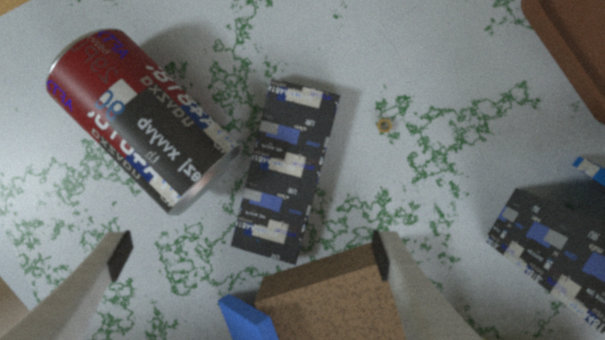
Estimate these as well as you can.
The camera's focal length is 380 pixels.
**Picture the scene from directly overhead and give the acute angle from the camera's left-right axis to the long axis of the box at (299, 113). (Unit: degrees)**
76

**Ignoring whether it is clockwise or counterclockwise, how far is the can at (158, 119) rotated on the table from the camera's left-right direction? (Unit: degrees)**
45

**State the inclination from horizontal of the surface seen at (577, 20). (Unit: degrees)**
0

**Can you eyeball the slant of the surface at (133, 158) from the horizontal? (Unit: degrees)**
23

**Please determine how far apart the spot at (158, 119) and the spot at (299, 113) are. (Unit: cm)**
9.5

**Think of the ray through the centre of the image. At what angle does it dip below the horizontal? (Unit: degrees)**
81

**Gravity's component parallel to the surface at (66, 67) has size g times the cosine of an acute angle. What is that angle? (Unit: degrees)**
90

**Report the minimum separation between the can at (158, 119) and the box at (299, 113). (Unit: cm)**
0.9

